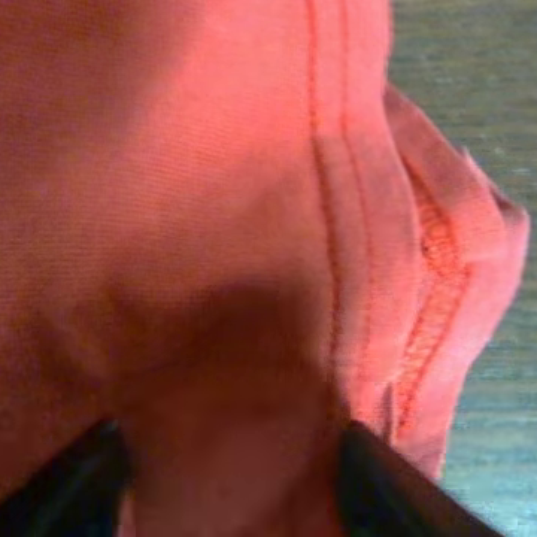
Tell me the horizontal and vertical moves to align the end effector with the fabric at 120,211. Slide 22 millimeters left and 41 millimeters up.
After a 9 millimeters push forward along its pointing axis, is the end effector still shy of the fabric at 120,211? yes
